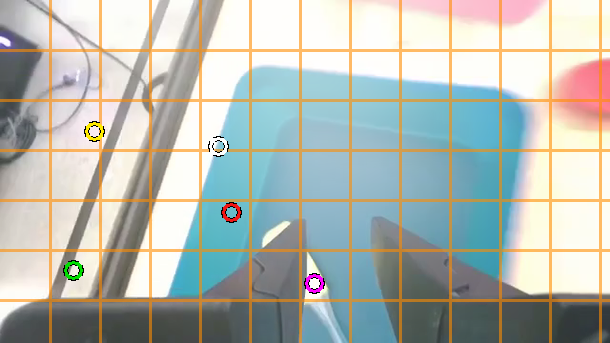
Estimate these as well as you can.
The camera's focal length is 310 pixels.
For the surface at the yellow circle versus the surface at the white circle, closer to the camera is the surface at the white circle.
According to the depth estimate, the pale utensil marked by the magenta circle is 23.2cm from the camera.
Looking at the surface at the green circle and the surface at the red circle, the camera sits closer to the surface at the red circle.
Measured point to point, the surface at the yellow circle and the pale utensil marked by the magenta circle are 171.2cm apart.
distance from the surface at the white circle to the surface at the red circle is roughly 5.6cm
